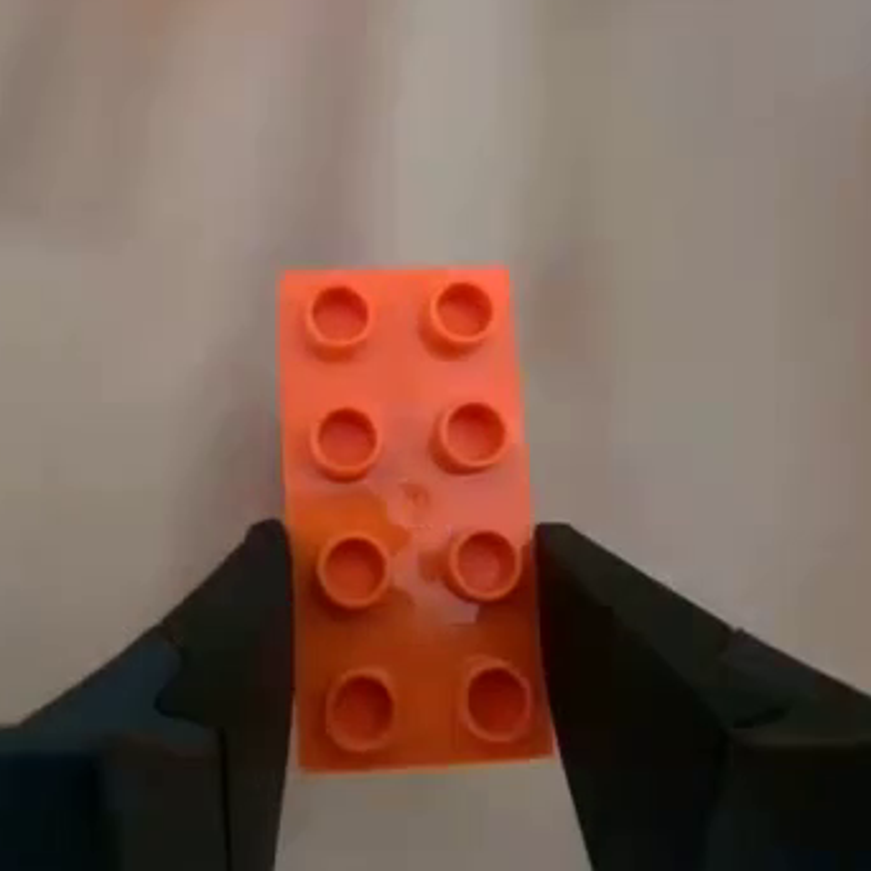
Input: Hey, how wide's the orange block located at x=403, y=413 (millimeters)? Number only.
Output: 29
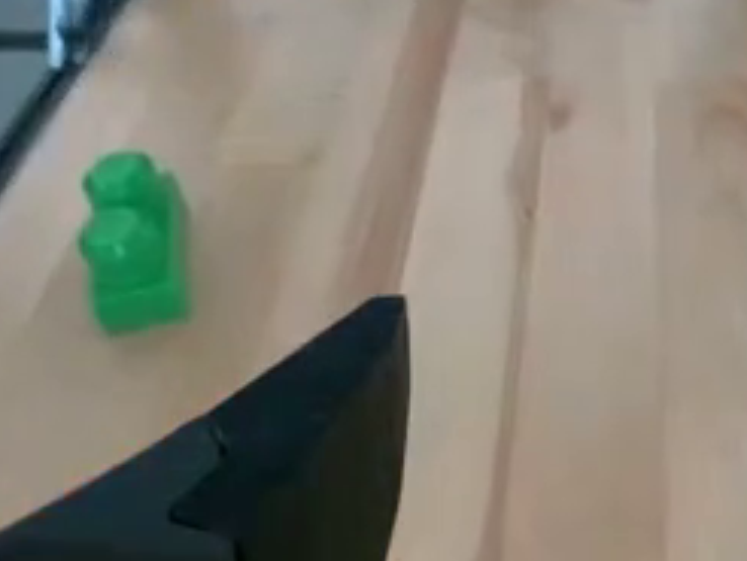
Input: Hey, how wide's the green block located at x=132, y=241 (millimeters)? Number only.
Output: 36
